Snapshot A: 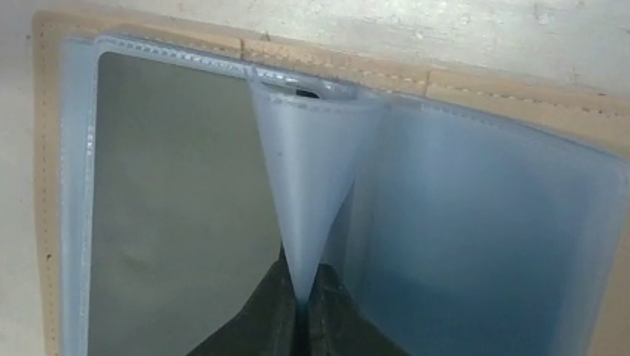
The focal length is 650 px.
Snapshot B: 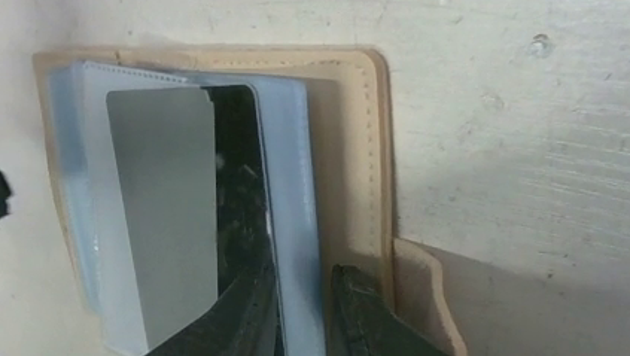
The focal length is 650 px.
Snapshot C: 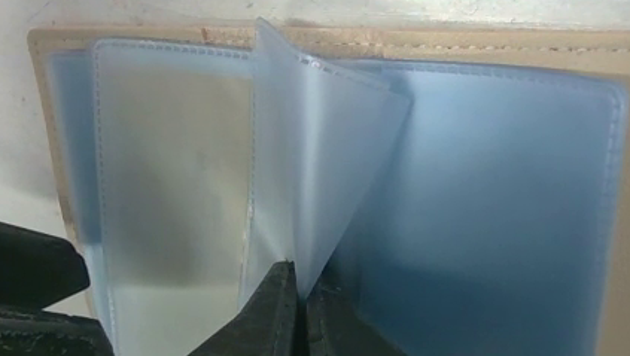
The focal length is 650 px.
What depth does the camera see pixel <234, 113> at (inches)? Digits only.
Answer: 5.6
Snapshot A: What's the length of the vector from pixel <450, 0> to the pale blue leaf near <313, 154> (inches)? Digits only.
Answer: 1.7
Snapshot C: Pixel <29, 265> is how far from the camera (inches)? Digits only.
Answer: 6.0
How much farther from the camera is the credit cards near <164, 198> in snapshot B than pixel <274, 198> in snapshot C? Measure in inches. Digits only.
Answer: 2.3
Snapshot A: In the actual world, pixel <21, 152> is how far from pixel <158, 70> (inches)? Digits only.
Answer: 2.2
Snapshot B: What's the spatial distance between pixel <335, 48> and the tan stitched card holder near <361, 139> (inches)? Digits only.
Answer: 0.8
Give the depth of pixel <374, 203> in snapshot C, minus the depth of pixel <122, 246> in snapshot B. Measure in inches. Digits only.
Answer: -3.9
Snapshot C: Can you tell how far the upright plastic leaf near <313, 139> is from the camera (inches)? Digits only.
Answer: 4.7
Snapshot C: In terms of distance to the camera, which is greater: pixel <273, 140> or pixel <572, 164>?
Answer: pixel <273, 140>
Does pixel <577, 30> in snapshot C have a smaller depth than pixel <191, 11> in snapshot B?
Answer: Yep
